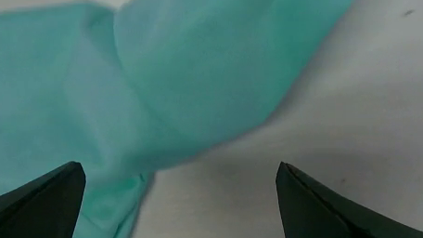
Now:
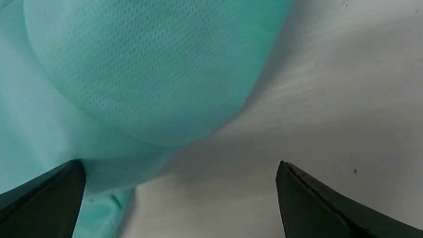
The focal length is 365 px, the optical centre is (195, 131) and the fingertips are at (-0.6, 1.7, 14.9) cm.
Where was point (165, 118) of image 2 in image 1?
[206, 118]
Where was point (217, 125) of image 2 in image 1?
[240, 132]
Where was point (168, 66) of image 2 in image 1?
[217, 84]
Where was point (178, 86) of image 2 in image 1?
[221, 99]
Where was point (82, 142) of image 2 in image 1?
[141, 132]
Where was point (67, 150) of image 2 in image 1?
[129, 136]
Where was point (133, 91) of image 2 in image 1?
[188, 98]
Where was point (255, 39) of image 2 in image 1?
[283, 76]
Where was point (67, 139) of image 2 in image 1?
[131, 128]
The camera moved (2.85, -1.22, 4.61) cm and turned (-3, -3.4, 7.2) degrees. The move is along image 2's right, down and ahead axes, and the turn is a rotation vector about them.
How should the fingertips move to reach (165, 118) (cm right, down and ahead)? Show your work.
Match in image 1: (206, 118)
Lens distortion: small
With the camera's turn undone = (206, 118) rotated by (3, 3.4, -7.2) degrees = (225, 96)
Parallax in x = 225 − 165 = 60 px
Pixels from centre = 225 − 195 = 30 px
Depth = (focal length × move right − pixels from centre × move ahead) ÷ parallax = (365 × 2.85 − 30 × 4.61) ÷ 60 = (1040.25 − 138.3) ÷ 60 = 901.95 ÷ 60 = 15.0 cm
Right of the camera = (x − centre x) × depth ÷ focal length = (165 − 195) × 15.0 ÷ 365 = -1.2 cm
Down from the camera = (y − centre y) × depth ÷ focal length = (118 − 131) × 15.0 ÷ 365 = -0.5 cm
From the fingertips = (right, down, depth) − fingertips = (-1.2, -0.5, 15.0) − (-0.6, 1.7, 14.9) = (-0.6, -2.2, 0.1) cm
Between the fingers? no
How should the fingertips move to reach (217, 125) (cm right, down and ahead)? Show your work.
Match in image 1: (240, 132)
Lens distortion: small
With the camera's turn undone = (240, 132) rotated by (3, 3.4, -7.2) degrees = (261, 106)
Parallax in x = 261 − 217 = 44 px
Pixels from centre = 261 − 195 = 66 px
Depth = (focal length × move right − pixels from centre × move ahead) ÷ parallax = (365 × 2.85 − 66 × 4.61) ÷ 44 = (1040.25 − 304.26) ÷ 44 = 735.99 ÷ 44 = 16.7 cm
Right of the camera = (x − centre x) × depth ÷ focal length = (217 − 195) × 16.7 ÷ 365 = 1.0 cm
Down from the camera = (y − centre y) × depth ÷ focal length = (125 − 131) × 16.7 ÷ 365 = -0.3 cm
From the fingertips = (right, down, depth) − fingertips = (1.0, -0.3, 16.7) − (-0.6, 1.7, 14.9) = (1.6, -2.0, 1.8) cm
Between the fingers? no
